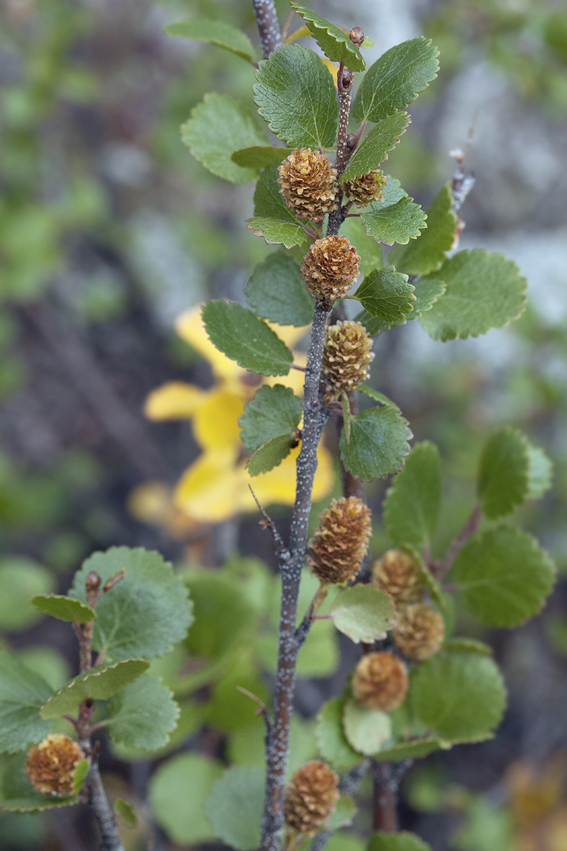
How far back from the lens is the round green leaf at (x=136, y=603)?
I'd say 0.153 m.

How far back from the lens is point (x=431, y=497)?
I'd say 0.170 m.

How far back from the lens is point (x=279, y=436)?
I'd say 0.136 m.

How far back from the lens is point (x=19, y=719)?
I'd say 0.143 m.

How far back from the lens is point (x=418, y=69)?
I'd say 0.127 m.

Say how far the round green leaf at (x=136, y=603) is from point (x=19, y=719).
That's roughly 0.023 m.

